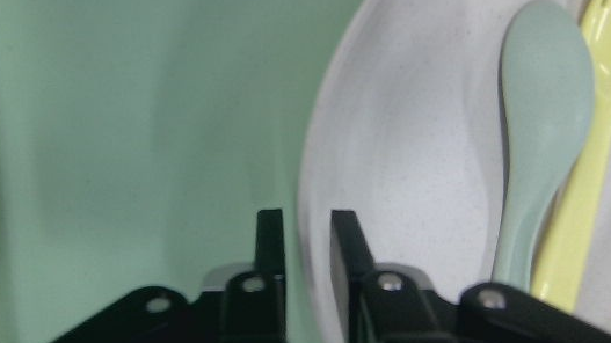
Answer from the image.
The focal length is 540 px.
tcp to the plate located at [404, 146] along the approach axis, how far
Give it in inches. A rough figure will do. 1 inch ahead.
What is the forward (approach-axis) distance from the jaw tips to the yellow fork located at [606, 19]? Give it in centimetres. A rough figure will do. Around 5 centimetres to go.
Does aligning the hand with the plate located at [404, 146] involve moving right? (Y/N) Y.
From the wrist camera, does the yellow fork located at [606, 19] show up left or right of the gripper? Right for the yellow fork located at [606, 19].
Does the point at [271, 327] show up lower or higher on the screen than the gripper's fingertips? The point at [271, 327] is lower in the photo.
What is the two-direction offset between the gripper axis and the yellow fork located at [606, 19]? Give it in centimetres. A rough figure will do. The gripper should go 11 centimetres to the right and 6 centimetres up.
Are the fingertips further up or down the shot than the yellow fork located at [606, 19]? The fingertips are further down in the shot.
